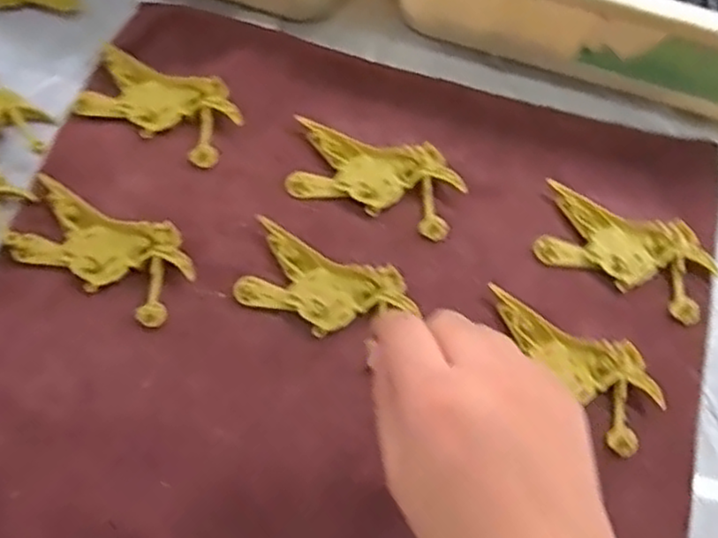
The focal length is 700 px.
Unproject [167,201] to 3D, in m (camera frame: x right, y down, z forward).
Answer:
(-0.114, -0.041, 0.423)

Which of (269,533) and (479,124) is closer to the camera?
(269,533)

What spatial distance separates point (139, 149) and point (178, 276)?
88 mm

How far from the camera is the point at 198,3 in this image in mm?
471

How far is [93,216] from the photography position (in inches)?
16.15

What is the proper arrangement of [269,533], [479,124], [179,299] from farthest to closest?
[479,124] > [179,299] > [269,533]

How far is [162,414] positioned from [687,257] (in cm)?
30.8

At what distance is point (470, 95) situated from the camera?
0.45 meters

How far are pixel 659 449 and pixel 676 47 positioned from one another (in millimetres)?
230

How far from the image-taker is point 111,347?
1.288 feet

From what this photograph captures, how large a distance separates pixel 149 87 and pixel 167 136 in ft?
0.11

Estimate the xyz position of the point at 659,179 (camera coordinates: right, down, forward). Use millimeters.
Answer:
(184, -55, 421)

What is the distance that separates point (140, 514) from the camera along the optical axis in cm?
36.6

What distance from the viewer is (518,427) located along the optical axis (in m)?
0.25

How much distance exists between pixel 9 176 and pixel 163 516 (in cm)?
22.3

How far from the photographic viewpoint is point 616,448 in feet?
1.24

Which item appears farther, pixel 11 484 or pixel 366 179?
pixel 366 179

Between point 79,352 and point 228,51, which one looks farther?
point 228,51

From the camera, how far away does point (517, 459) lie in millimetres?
246

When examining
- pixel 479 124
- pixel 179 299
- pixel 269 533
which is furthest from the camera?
pixel 479 124

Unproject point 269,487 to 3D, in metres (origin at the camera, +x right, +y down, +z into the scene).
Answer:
(-0.045, 0.111, 0.370)

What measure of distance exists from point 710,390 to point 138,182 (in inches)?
14.02

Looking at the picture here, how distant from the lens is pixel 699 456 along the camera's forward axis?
38.7 centimetres
